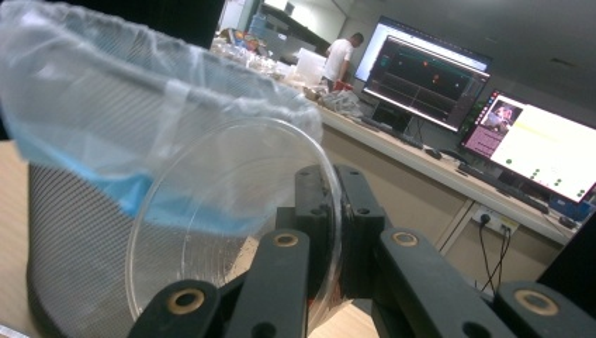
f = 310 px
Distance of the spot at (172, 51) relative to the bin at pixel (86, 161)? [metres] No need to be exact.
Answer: ~0.22 metres
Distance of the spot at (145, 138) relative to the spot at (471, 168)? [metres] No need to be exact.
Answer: ~1.65 metres
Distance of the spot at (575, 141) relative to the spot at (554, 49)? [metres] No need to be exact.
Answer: ~3.17 metres
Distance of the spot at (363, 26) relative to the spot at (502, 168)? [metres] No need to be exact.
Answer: ~3.55 metres
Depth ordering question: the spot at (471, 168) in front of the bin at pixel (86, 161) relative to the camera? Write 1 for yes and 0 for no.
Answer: 0
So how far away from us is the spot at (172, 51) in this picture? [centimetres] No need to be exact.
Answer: Roughly 34 centimetres from the viewpoint.
